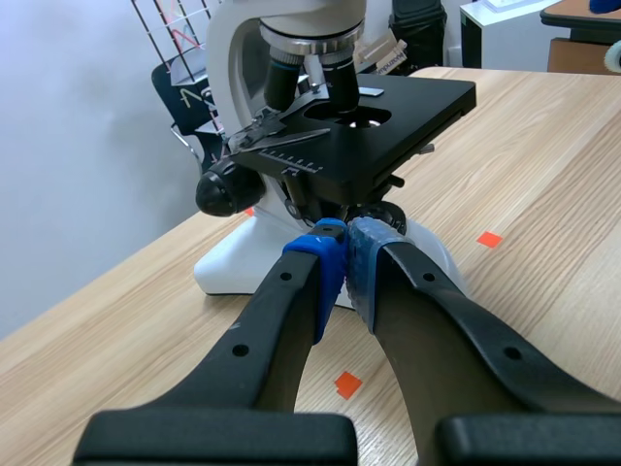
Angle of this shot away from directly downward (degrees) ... 52
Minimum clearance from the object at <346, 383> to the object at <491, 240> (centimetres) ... 19.5
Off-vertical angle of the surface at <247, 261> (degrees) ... 61
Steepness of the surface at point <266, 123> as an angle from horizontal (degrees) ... 7
